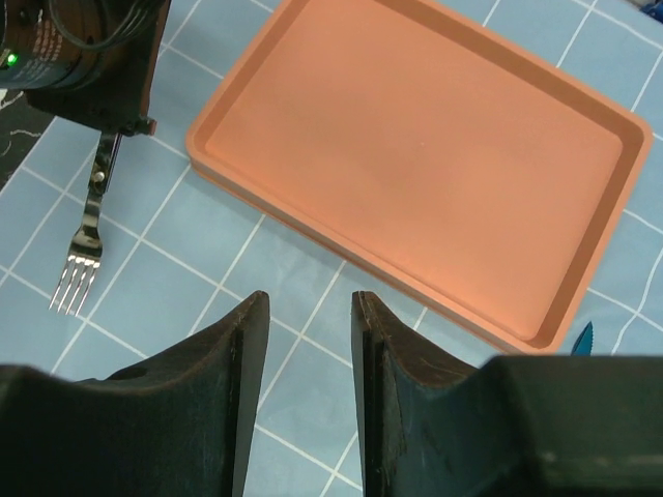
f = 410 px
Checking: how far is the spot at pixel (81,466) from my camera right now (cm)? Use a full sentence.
From the lens, the spot at pixel (81,466) is about 4.0 cm away.

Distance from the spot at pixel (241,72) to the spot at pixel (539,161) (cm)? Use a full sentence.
Measured point to point, the spot at pixel (539,161) and the spot at pixel (241,72) are 27.2 cm apart.

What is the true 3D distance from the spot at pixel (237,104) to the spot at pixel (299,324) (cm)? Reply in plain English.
Straight-line distance, the spot at pixel (237,104) to the spot at pixel (299,324): 20.1 cm.

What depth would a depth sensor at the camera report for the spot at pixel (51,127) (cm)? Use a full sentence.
The depth of the spot at pixel (51,127) is 36.4 cm.

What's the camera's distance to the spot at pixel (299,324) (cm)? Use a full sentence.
The spot at pixel (299,324) sits 34.8 cm from the camera.

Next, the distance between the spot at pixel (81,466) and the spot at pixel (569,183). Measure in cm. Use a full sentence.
In the real scene, the spot at pixel (81,466) and the spot at pixel (569,183) are separated by 40.5 cm, point to point.

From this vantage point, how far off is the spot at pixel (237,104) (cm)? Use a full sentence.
From the lens, the spot at pixel (237,104) is about 36.0 cm away.

